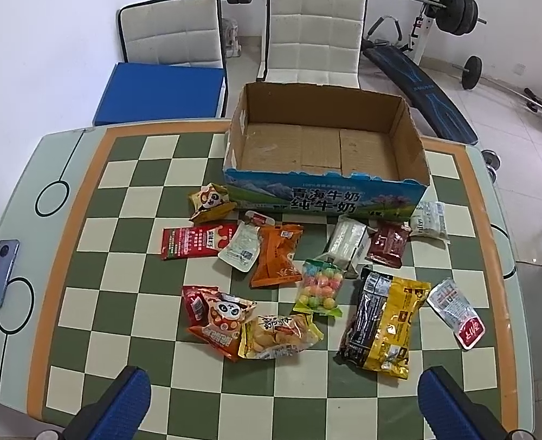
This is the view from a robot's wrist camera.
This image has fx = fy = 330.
- Taking 50 cm as the threshold, is the spot at [105, 20] beyond it from the camera?
a) Yes
b) No
- a
- How far is the spot at [299, 187] from me, looking through this camera?
a) 50.7 cm
b) 78.4 cm
c) 121.1 cm
d) 187.2 cm
- a
- Quick check: how far is the spot at [30, 315] from the spot at [299, 187]?
a) 35.7 cm
b) 16.0 cm
c) 23.9 cm
d) 53.2 cm
- d
- Let me know the depth of the spot at [126, 213].
a) 28.7 cm
b) 58.5 cm
c) 40.9 cm
d) 83.6 cm
- b
